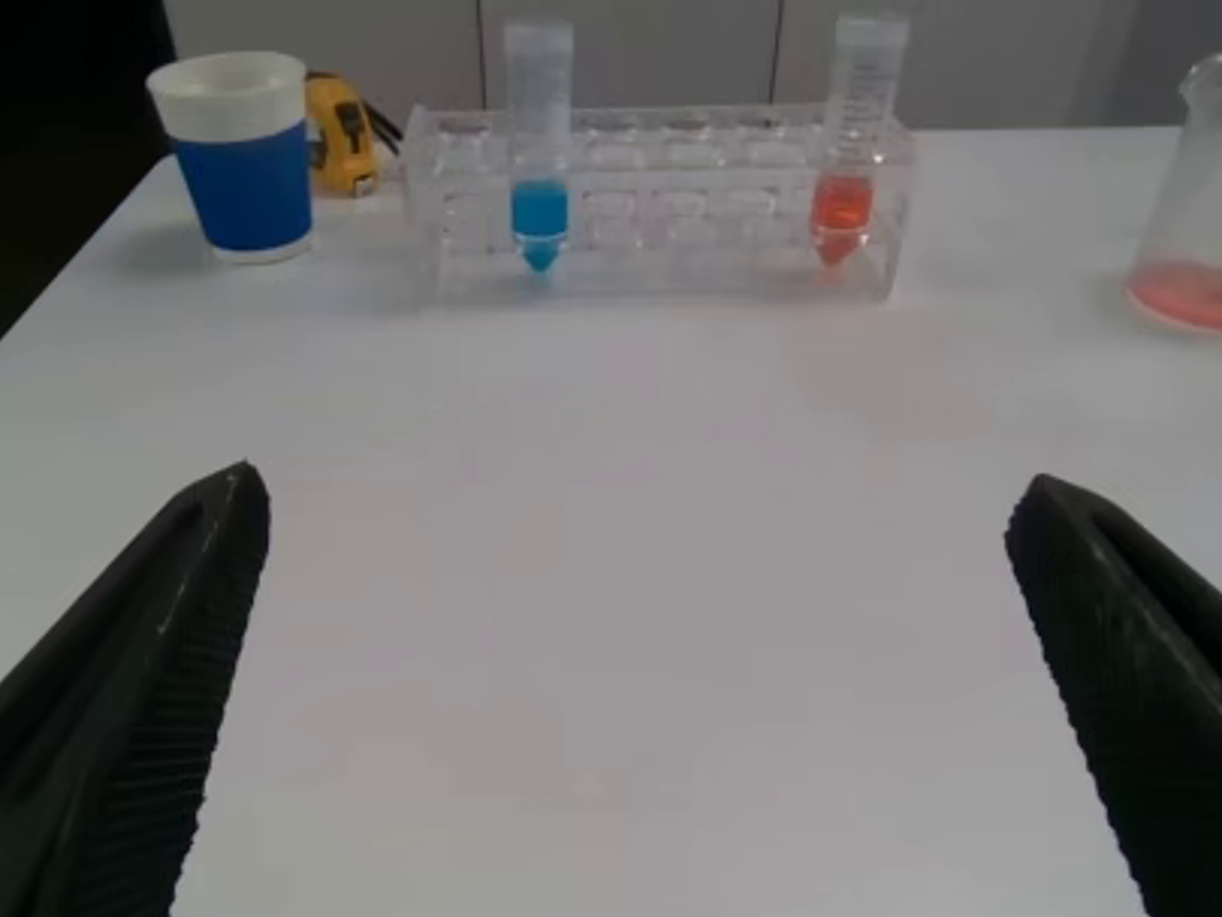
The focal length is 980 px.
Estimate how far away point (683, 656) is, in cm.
30.4
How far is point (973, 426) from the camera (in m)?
0.396
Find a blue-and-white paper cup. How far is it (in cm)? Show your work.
Location: (233, 107)
Edges: (227, 55), (232, 260)
Span in the image = sqrt((232 - 227)**2 + (260 - 55)**2) = 205 px
Actual span ~ 10.6 cm
Distance from the camera = focal length * actual span / span in the image = 980 * 10.6 / 205 = 50.7 cm
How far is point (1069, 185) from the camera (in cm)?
57.9
